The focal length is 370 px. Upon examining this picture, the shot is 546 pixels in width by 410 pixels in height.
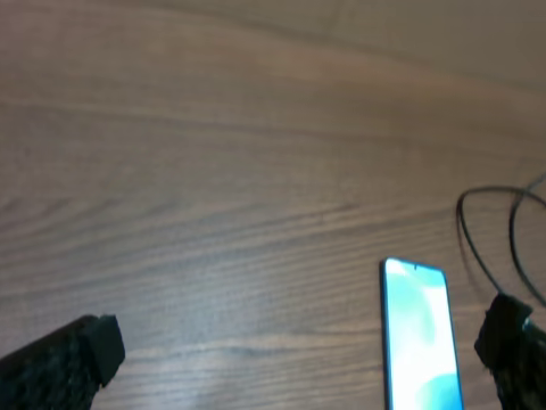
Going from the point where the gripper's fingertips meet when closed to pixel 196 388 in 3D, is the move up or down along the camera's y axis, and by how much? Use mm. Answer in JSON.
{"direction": "down", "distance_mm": 97}

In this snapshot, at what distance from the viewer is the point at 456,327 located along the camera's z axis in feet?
1.19

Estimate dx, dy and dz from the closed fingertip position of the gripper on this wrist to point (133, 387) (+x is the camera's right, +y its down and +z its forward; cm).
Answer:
(-9.7, 8.9, 15.6)

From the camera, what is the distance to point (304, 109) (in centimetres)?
43.1

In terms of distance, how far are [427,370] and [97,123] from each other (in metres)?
0.37

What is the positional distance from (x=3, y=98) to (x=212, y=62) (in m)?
0.20

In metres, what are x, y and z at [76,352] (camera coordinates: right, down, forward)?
(-0.041, 0.031, 0.078)

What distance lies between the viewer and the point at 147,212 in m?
0.31

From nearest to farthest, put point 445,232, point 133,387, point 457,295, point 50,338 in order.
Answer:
point 50,338 < point 133,387 < point 457,295 < point 445,232

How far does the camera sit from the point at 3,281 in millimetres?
255

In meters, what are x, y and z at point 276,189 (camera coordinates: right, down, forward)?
(0.004, -0.015, 0.366)

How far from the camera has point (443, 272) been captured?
14.90 inches

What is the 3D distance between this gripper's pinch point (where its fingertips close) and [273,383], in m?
0.21

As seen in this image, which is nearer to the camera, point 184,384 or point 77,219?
point 184,384

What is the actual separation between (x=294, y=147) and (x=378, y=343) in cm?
21.2

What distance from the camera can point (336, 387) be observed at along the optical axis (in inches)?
11.66

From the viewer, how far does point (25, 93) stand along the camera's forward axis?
1.058 feet

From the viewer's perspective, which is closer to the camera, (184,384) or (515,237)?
(184,384)

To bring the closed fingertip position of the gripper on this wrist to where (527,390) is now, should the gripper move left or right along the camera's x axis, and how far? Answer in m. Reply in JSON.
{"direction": "right", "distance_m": 0.051}

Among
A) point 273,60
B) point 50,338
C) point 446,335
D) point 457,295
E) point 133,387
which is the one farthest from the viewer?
point 273,60

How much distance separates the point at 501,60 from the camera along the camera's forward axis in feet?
1.96

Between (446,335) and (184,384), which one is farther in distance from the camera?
(446,335)

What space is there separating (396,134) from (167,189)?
0.30 meters

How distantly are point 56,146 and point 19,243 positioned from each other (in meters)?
0.09

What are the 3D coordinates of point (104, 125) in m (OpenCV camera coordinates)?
(-0.150, -0.070, 0.334)

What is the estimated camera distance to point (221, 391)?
0.27 metres

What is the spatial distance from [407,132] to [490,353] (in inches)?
17.09
